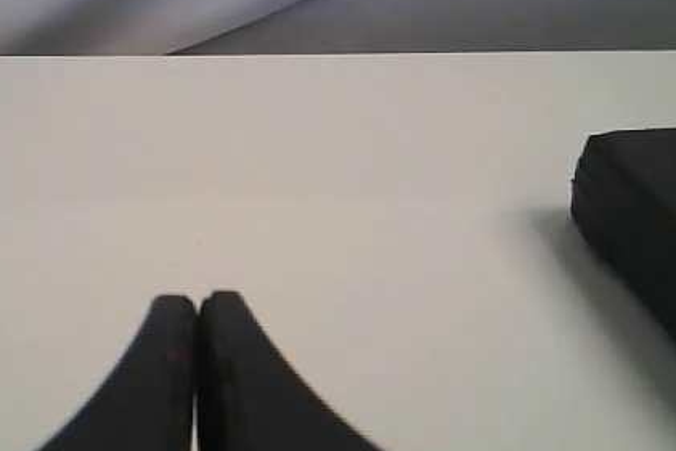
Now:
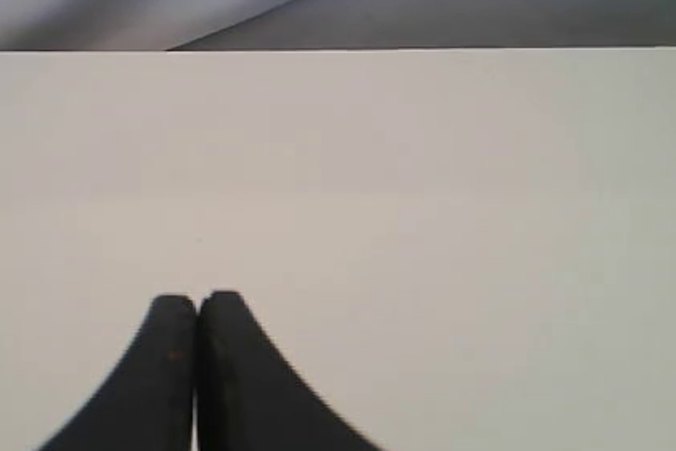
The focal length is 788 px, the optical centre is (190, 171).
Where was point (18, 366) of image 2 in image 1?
[19, 368]
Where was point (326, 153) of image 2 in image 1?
[328, 155]
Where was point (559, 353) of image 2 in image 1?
[563, 354]
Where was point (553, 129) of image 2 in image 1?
[555, 131]
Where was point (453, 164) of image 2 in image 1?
[455, 166]
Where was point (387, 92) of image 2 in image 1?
[389, 94]
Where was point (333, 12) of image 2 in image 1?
[334, 16]
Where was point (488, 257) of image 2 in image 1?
[491, 258]
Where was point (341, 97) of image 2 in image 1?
[342, 99]
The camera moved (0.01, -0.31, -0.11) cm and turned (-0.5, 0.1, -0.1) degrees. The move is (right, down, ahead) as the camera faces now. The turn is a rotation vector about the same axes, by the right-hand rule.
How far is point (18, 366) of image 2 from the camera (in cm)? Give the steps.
Same point in image 1: (19, 368)
Lens distortion: small
With the camera's turn undone = (19, 368) rotated by (0.5, -0.1, 0.1) degrees = (18, 360)
Disparity in y = 360 − 366 = -6 px, too small to triangulate
Depth by eye ≈ 37.0 cm
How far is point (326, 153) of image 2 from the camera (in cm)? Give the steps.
Same point in image 1: (328, 155)
Lens distortion: small
With the camera's turn undone = (328, 155) rotated by (0.5, -0.1, 0.1) degrees = (327, 148)
Disparity in y = 148 − 153 = -5 px, too small to triangulate
Depth by eye ≈ 53.2 cm
